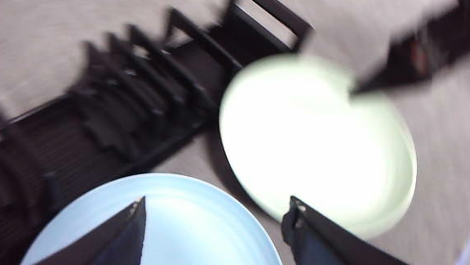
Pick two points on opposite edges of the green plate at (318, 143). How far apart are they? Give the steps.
True span ≈ 21.0 cm
Opposite edges: (219, 123), (416, 163)
Span in the image = √((416 - 219)² + (163 - 123)²) = 201 px
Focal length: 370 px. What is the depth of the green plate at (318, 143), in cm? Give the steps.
Depth = focal length · true span / span in the image = 370 · 21.0 / 201 = 38.7 cm
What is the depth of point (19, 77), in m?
0.401
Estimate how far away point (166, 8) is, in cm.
50.9
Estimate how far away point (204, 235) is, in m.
0.330
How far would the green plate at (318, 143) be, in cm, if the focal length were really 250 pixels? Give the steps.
Depth = focal length · true span / span in the image = 250 · 21.0 / 201 = 26.1 cm
